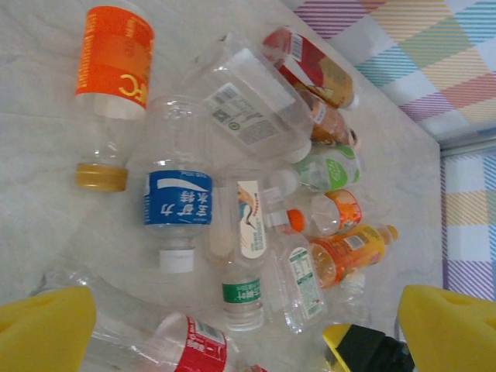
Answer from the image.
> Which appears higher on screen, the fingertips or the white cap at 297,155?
the white cap at 297,155
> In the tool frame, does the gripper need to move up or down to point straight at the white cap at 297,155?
down
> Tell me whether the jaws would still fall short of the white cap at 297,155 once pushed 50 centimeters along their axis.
no
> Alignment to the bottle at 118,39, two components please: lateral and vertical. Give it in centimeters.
10.2 centimeters to the left and 7.3 centimeters up
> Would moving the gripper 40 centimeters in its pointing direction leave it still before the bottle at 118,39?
no
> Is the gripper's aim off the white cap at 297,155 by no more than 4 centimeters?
no
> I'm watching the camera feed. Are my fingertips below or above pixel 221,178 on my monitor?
below
